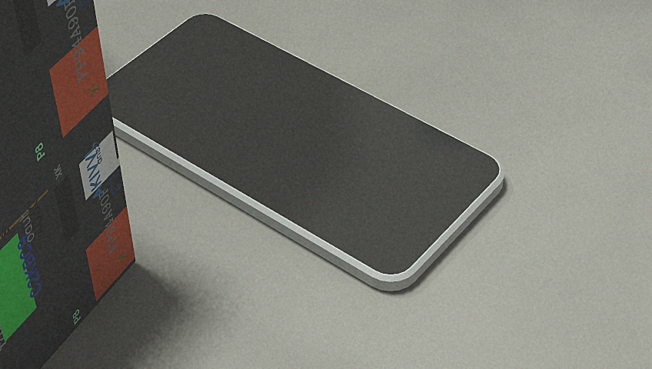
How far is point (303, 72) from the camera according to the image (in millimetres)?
515

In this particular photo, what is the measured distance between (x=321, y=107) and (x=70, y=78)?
144 millimetres

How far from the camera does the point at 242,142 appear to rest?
0.487 metres

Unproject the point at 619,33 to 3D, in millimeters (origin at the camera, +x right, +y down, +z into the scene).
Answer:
(124, -64, 545)

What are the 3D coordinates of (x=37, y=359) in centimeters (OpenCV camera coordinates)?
(-9.4, 5.7, 41.9)

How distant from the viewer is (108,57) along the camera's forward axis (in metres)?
0.535

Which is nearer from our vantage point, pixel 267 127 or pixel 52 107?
pixel 52 107

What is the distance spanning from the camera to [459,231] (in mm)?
462

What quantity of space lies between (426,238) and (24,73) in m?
0.161

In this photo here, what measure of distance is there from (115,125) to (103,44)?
0.058 m

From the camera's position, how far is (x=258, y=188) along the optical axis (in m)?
0.470

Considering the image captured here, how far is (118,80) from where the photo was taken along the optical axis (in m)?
0.512

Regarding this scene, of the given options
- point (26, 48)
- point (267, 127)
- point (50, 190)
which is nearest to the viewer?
point (26, 48)

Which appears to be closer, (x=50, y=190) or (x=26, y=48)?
(x=26, y=48)

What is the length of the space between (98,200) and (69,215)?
0.048 feet

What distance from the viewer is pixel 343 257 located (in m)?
0.449

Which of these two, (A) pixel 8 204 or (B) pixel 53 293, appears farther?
(B) pixel 53 293

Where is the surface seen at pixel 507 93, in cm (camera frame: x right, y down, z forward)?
(7.3, -3.7, 51.9)

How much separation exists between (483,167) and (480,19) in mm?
98

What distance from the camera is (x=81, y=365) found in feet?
1.396

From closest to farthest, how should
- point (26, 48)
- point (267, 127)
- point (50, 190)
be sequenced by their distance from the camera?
point (26, 48) < point (50, 190) < point (267, 127)

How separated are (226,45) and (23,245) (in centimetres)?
16.6

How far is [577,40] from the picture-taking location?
1.779 feet
